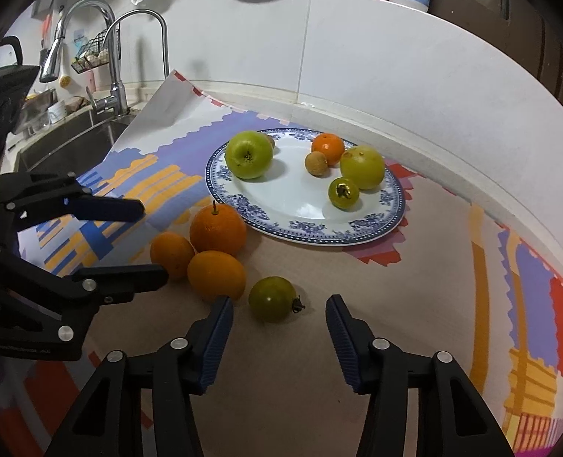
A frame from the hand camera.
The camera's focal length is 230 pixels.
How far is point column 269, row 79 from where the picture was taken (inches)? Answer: 12.9 in
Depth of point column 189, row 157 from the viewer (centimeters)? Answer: 26.5 cm
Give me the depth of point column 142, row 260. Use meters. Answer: 0.154 m
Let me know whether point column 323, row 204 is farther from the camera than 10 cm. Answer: Yes
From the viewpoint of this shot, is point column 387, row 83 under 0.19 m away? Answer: No
